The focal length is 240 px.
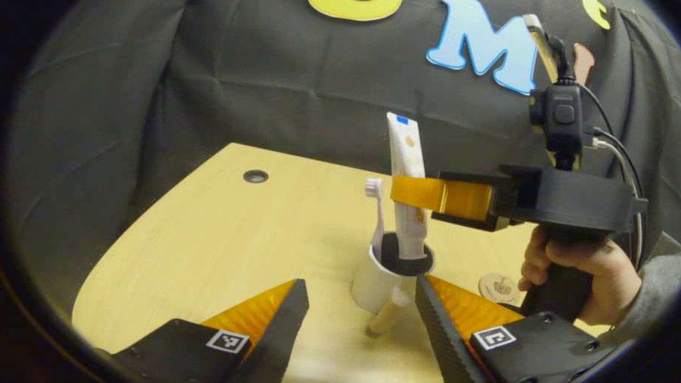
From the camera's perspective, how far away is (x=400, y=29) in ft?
1.761

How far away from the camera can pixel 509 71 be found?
1.740 ft

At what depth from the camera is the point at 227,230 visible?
1.225 ft

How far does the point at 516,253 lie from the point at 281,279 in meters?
0.509

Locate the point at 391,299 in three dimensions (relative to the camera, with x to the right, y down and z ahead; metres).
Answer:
(0.047, 0.122, 0.210)

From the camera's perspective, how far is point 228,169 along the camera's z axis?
0.552 m

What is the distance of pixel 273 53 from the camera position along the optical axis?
61.0 cm

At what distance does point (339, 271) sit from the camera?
0.347 m

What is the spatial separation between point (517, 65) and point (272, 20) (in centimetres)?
81.3

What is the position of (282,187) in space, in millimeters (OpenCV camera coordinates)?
(-132, -8, 529)

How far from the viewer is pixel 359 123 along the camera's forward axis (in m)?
0.713

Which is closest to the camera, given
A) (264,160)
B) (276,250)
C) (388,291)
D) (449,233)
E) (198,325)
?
(198,325)

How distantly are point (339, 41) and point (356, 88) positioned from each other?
0.178 meters

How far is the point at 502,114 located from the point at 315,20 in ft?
2.285

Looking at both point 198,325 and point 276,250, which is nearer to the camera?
point 198,325

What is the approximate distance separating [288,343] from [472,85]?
2.681 feet

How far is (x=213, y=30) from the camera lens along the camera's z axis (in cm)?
55.2

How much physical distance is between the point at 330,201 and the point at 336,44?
52.1 centimetres

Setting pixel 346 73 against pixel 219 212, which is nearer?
pixel 219 212

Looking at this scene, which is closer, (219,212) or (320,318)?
(320,318)

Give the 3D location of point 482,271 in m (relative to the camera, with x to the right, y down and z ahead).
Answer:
(0.267, 0.181, 0.375)

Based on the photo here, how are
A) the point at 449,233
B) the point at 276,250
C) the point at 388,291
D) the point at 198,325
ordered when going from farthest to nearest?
the point at 449,233 → the point at 276,250 → the point at 388,291 → the point at 198,325

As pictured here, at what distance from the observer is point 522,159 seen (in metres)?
0.659
